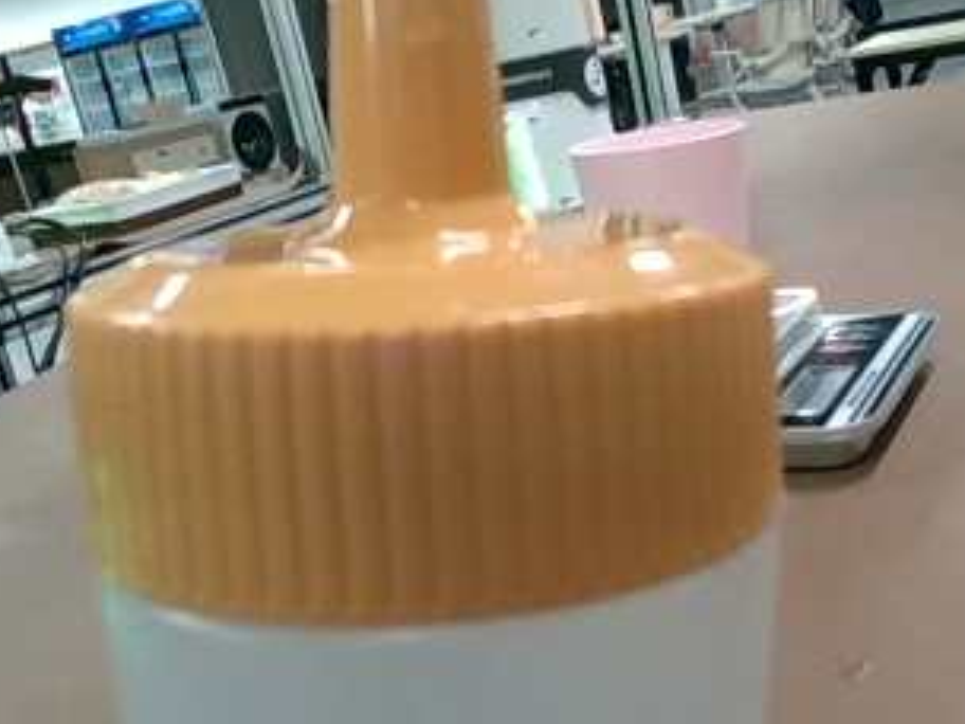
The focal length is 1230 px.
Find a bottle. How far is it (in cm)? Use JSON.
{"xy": [423, 662], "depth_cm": 7.7}
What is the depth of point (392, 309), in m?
0.076
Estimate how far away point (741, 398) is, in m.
0.086
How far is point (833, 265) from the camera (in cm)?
76.7
